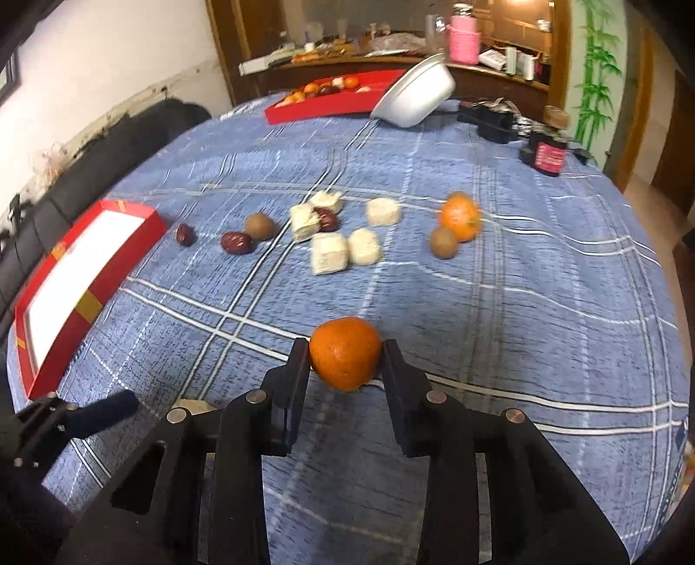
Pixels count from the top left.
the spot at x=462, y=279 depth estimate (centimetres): 16.3
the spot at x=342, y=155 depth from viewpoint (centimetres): 28.7
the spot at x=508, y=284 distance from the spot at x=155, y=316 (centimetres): 26.2
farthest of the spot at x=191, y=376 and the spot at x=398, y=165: spot at x=398, y=165
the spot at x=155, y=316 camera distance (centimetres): 17.2
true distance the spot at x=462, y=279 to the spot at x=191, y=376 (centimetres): 18.5
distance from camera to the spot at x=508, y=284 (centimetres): 15.5
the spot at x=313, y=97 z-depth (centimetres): 46.2
